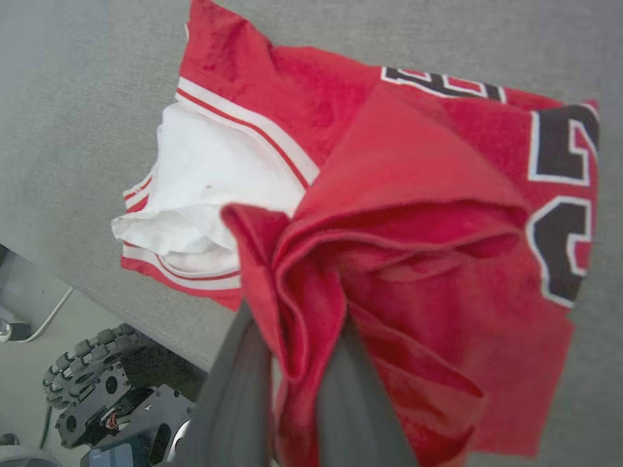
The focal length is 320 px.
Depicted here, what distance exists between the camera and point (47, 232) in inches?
11.51

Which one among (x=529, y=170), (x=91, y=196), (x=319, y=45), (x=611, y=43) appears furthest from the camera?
(x=91, y=196)

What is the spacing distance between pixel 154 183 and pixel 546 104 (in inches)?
9.21

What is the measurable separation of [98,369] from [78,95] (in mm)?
435

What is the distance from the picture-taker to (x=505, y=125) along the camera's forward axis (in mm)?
139

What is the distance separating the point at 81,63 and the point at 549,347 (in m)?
0.434

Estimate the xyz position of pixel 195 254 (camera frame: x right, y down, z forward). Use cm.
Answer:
(-7.4, 1.3, 19.6)

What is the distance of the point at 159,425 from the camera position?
47.4 cm

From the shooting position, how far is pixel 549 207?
0.135m

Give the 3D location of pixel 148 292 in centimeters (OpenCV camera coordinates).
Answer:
(-13.0, 4.7, 24.4)

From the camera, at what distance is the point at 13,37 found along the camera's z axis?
15.49 inches

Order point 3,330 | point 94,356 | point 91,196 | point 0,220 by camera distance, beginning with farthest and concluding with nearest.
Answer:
1. point 3,330
2. point 94,356
3. point 0,220
4. point 91,196

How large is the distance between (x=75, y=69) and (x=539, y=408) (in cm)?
45.1

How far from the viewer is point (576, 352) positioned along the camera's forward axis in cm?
14.6

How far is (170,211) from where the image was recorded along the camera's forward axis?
7.74 inches

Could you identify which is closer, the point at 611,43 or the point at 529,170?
the point at 529,170

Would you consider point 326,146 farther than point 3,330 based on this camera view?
No

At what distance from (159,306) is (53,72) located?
29.5 cm

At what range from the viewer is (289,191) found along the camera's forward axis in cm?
17.2

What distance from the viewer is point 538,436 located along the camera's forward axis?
143 millimetres

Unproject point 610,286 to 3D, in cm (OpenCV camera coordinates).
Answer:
(13.1, 2.3, 14.4)

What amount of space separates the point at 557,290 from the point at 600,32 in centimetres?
13.4

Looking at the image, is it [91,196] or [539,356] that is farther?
[91,196]
